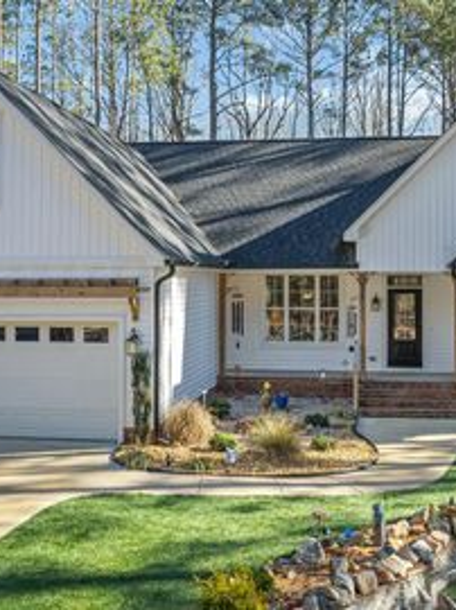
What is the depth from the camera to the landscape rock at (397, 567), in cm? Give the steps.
Edges: (379, 560), (407, 575)
True size parallel to the image plane ≈ 28.9 cm
Size in the image = sqrt((407 - 379)^2 + (575 - 560)^2) = 32 px
Focal length ≈ 730 px
Distance from the camera = focal length * true size / size in the image = 730 * 28.9 / 32 = 659.3 cm
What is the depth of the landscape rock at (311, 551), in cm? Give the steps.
Edges: (292, 554), (326, 554)
True size parallel to the image plane ≈ 31.3 cm
Size in the image = 326 - 292 = 34 px
Distance from the camera = focal length * true size / size in the image = 730 * 31.3 / 34 = 672.0 cm
